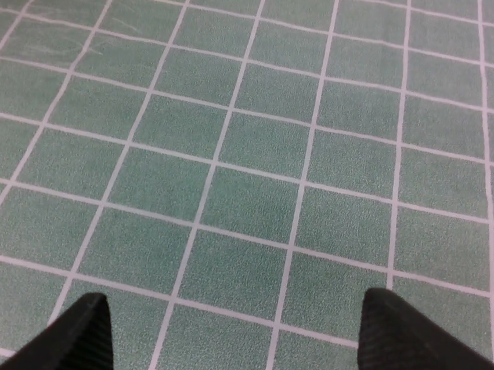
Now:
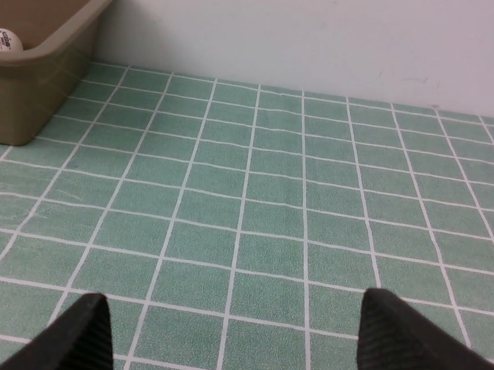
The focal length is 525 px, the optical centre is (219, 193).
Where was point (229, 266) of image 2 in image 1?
[308, 122]
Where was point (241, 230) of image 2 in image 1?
[325, 76]
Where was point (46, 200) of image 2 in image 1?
[101, 32]
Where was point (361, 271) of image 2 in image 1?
[467, 132]
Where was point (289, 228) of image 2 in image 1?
[384, 74]
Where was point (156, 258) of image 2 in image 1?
[225, 109]
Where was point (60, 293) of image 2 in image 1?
[120, 148]
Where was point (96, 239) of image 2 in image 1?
[157, 83]
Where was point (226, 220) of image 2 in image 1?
[308, 63]
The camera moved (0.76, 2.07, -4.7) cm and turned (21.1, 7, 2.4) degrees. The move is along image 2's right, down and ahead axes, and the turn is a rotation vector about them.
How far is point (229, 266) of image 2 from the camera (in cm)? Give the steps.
Match in image 1: (308, 122)
Lens distortion: small
With the camera's turn undone = (308, 122) rotated by (-21.1, -7, -2.4) degrees = (244, 316)
Shift in y = 316 - 266 = 50 px
Pixels from centre = 316 - 193 = 123 px
Depth = (focal length × move down - pixels from centre × move ahead) / shift = (525 × 2.07 - 123 × (-4.7)) / 50 = (1086.75 - (-578.1)) / 50 = 1664.85 / 50 = 33.3 cm
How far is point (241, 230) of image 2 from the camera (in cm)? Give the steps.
Match in image 1: (325, 76)
Lens distortion: small
With the camera's turn undone = (325, 76) rotated by (-21.1, -7, -2.4) degrees = (257, 269)
Shift in y = 269 - 230 = 39 px
Pixels from centre = 269 - 193 = 76 px
Depth = (focal length × move down - pixels from centre × move ahead) / shift = (525 × 2.07 - 76 × (-4.7)) / 39 = (1086.75 - (-357.2)) / 39 = 1443.95 / 39 = 37.0 cm
